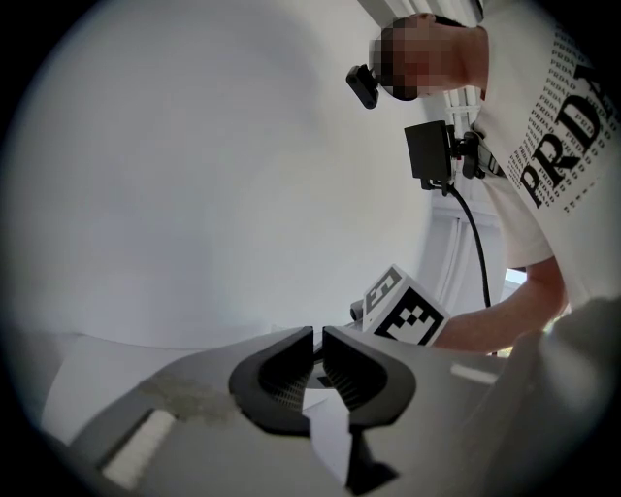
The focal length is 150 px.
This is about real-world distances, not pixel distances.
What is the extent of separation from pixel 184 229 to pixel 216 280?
0.10m

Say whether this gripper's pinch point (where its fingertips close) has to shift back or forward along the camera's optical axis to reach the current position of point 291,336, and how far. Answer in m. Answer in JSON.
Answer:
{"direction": "back", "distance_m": 0.021}

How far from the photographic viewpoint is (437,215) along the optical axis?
148.5 cm

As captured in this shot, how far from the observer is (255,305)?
293 mm

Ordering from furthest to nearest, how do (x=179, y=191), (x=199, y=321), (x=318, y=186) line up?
(x=318, y=186), (x=199, y=321), (x=179, y=191)

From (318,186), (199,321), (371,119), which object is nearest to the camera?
(199,321)

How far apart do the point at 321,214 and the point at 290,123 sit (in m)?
0.23

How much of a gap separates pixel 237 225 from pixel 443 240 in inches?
89.64

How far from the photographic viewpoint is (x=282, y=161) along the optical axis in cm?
27.1

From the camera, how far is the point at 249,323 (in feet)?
0.95

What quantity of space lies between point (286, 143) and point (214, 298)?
0.34 m

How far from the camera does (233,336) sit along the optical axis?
26.7 cm

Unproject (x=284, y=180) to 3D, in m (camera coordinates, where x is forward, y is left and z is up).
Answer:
(0.284, 0.057, 0.145)

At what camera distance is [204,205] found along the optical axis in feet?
0.65

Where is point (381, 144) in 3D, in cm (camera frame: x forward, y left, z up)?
(50.2, -29.1, 44.5)

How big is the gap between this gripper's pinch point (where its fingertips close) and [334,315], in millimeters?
446

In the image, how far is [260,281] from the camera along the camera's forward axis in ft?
0.96

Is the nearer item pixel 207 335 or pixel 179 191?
pixel 179 191

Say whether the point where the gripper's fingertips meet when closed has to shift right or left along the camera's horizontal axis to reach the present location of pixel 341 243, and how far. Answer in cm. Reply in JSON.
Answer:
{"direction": "right", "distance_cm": 8.1}

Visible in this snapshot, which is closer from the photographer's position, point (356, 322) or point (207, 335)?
point (356, 322)

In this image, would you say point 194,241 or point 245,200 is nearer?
point 194,241

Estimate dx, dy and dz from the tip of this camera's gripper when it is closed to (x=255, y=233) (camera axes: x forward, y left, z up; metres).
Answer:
(0.158, 0.116, 0.085)

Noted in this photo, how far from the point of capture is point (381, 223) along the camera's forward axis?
0.61 m

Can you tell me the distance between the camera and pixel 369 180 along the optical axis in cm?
48.5

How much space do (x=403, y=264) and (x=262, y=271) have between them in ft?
3.38

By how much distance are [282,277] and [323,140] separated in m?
0.36

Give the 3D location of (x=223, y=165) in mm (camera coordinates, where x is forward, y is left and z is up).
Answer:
(202, 148, 141)
